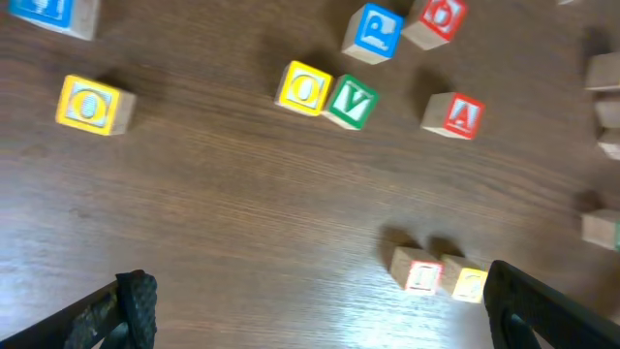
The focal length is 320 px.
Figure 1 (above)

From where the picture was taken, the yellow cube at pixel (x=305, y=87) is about 21.9 cm away.
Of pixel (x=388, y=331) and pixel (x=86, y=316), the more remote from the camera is pixel (x=388, y=331).
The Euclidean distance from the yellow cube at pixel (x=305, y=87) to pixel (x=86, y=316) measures 18.3 cm.
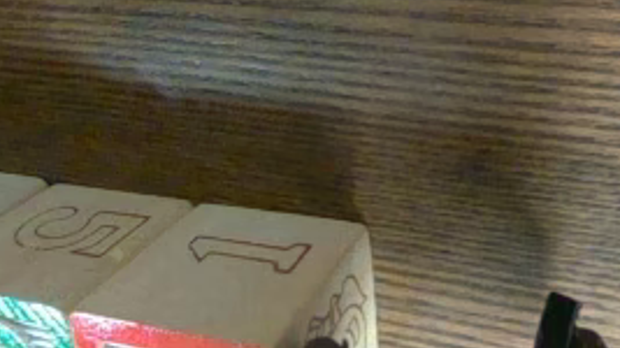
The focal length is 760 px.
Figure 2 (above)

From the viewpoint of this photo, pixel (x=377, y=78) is 10.3 cm away.
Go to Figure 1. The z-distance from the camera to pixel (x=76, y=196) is 22.8 cm.
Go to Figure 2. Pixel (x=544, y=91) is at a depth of 9.3 cm.
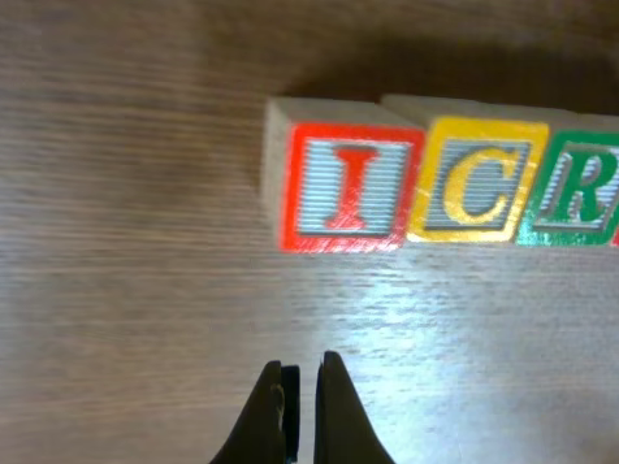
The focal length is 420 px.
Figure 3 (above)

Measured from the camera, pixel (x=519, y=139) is 9.6 cm away.
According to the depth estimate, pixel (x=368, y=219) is 9.6 cm from the camera.
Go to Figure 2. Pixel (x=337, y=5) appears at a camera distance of 10.1 cm.
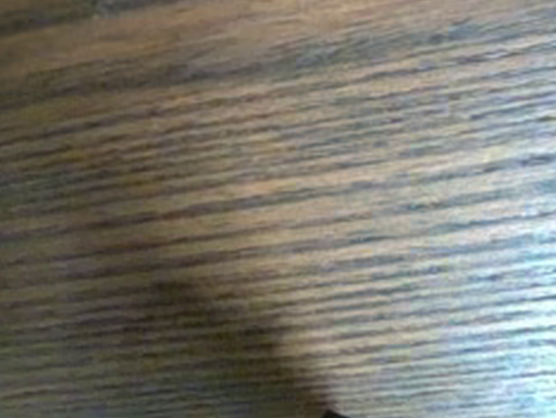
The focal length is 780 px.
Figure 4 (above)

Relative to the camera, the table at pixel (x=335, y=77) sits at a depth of 8.9 cm.
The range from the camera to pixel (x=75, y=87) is 8.9 cm.
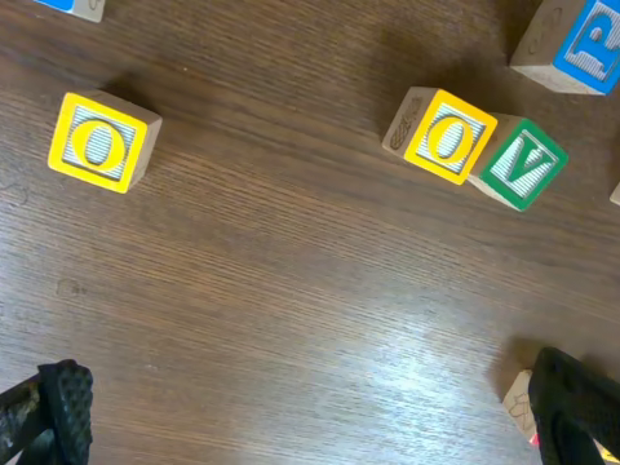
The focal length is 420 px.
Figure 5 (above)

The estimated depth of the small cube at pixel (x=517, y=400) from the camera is 25.7 cm.
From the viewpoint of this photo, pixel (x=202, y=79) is 17.9 cm away.
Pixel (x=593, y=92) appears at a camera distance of 17.4 cm.
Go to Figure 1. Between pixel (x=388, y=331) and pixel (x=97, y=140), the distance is 30.2 cm.
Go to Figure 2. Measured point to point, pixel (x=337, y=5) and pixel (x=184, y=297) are 4.3 cm apart.
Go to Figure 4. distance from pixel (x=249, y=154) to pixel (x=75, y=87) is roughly 2.2 cm
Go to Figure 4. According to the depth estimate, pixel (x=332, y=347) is 10.0 cm from the camera.
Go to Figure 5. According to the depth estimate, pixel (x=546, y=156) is 17.9 cm from the camera.
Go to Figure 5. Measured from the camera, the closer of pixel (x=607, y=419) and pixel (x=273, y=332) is pixel (x=607, y=419).
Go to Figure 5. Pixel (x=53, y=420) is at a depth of 7.9 cm.
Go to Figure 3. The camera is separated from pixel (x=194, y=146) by 11.0 cm.
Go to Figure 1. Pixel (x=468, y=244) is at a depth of 30.8 cm.
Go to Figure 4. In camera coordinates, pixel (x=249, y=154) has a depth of 9.2 cm.
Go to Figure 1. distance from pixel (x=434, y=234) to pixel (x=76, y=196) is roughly 30.0 cm
